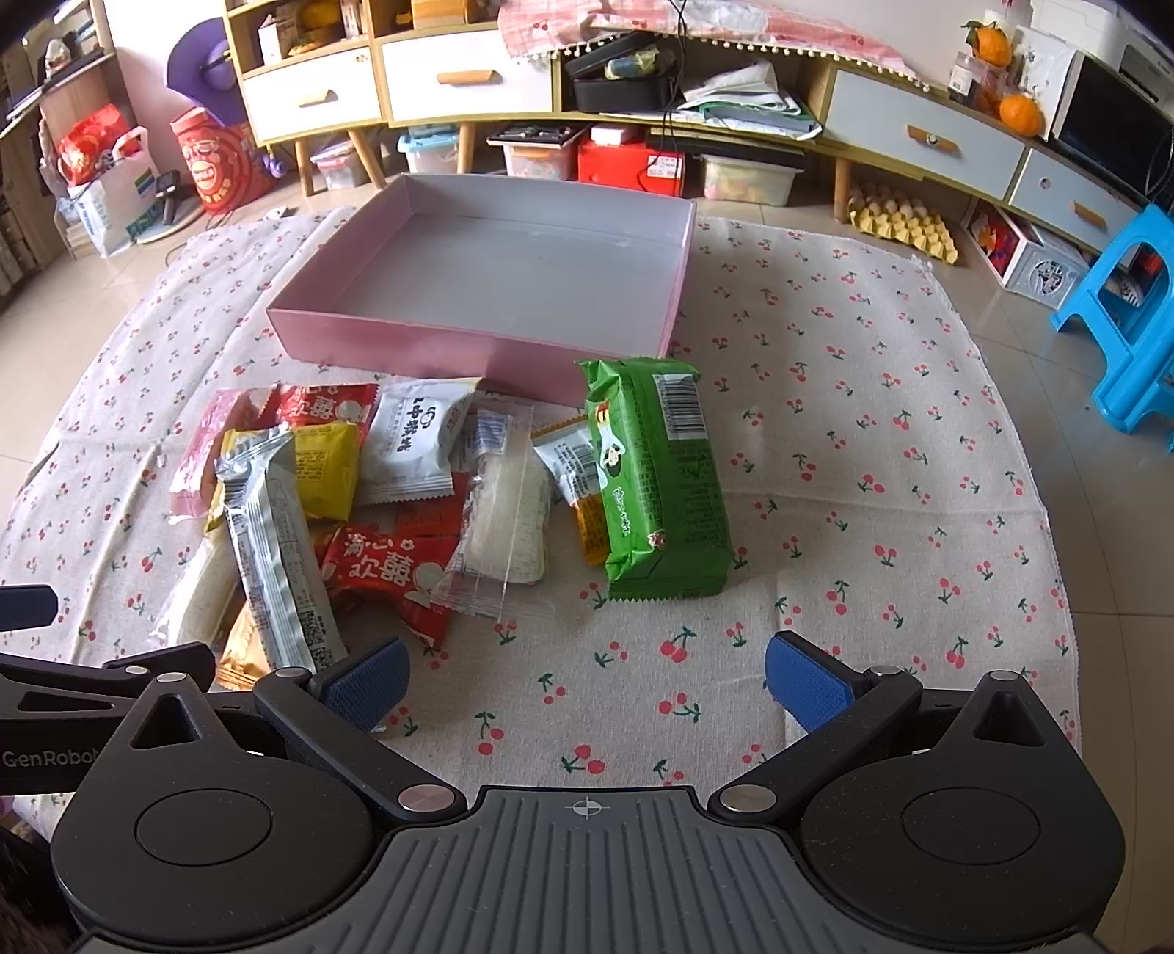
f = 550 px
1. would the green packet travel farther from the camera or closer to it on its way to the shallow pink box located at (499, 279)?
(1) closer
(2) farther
(2)
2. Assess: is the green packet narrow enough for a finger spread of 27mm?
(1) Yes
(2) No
(2)
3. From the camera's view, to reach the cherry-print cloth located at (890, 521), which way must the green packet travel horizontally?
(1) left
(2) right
(2)
